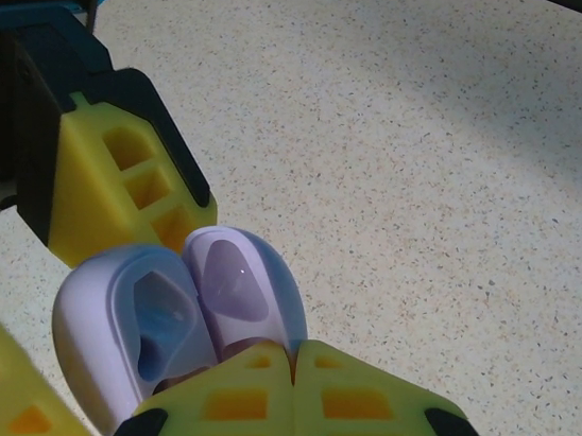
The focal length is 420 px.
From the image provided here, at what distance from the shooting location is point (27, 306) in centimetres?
42.6

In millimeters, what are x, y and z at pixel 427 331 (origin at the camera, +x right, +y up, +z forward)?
(104, -87, 318)

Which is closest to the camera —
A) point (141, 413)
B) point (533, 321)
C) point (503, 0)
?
point (141, 413)

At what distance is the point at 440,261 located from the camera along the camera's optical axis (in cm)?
33.3

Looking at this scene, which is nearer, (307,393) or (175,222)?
(307,393)

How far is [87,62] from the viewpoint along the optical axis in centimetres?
9.7

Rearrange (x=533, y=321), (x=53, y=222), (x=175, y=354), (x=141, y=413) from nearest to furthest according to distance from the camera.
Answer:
(x=141, y=413)
(x=175, y=354)
(x=53, y=222)
(x=533, y=321)

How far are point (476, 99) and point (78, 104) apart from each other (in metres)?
0.36

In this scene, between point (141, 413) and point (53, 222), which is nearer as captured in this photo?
point (141, 413)

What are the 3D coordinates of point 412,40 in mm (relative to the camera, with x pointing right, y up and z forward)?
(122, 178, 411)

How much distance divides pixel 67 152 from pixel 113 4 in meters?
0.58

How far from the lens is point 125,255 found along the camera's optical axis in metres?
0.08

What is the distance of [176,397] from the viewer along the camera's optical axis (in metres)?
0.07

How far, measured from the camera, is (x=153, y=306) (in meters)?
0.09

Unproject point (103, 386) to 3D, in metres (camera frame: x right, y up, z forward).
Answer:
(-0.035, -0.031, 0.076)

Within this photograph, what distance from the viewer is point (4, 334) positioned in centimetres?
7.2

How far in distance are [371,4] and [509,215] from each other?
26.8 cm

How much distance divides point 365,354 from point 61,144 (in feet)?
0.93

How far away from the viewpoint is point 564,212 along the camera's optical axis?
1.052ft

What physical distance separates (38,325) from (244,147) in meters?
0.27

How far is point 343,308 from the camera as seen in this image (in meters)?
0.34
